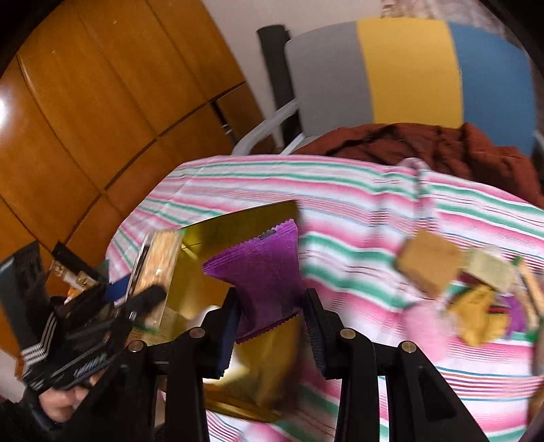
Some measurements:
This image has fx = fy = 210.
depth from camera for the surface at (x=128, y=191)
The camera is 799 mm from the surface at (x=128, y=191).
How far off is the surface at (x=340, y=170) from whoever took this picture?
It's 380 mm away.
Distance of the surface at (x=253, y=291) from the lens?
About 108 mm.
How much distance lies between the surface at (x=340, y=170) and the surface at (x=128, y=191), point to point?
Around 911 mm.
